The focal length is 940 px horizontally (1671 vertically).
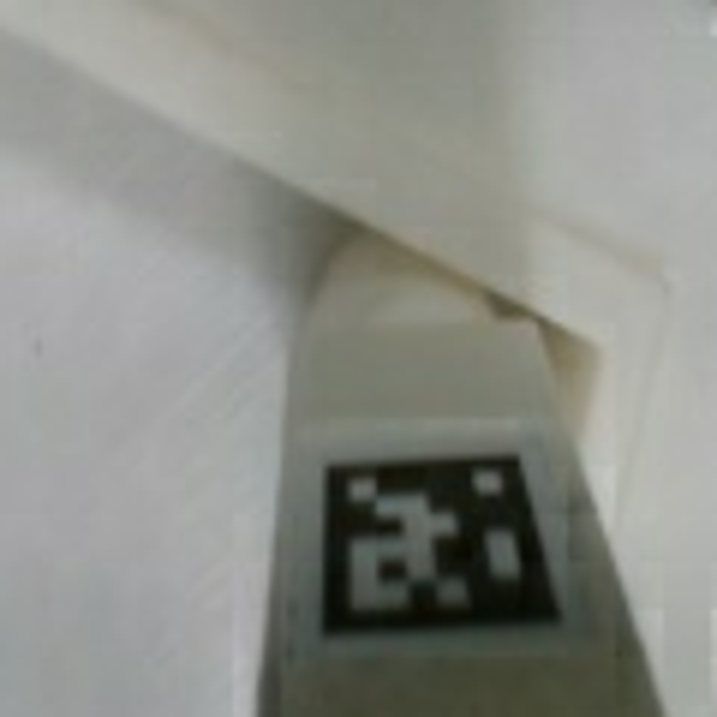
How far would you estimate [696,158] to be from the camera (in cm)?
11.7

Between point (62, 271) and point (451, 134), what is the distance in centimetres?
6.1

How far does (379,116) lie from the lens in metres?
0.114

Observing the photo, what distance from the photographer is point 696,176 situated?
0.117 metres

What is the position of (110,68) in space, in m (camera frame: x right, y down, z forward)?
(-0.029, -0.019, 0.111)

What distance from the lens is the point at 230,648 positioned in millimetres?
152

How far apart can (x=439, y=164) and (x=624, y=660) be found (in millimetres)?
53

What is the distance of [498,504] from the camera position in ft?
0.274

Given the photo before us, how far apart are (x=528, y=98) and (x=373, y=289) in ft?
0.075

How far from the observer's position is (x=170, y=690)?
0.153 m

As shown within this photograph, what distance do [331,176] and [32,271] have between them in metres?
0.051

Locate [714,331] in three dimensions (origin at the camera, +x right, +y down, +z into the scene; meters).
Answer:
(0.046, -0.002, 0.121)

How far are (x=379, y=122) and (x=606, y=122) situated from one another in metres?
0.028

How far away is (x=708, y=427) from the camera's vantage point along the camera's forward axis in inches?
4.84

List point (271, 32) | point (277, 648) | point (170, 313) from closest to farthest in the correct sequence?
point (277, 648)
point (271, 32)
point (170, 313)

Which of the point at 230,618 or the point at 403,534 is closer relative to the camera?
the point at 403,534

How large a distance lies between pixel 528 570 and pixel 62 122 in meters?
0.086

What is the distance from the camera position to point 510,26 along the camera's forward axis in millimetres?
112

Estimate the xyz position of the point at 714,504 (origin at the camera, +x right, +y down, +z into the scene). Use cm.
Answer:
(4.7, 1.1, 12.5)

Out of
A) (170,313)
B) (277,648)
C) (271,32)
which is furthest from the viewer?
(170,313)

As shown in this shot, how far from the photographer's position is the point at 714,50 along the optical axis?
0.115 meters

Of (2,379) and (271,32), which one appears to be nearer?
(271,32)

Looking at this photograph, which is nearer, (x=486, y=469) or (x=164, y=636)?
(x=486, y=469)
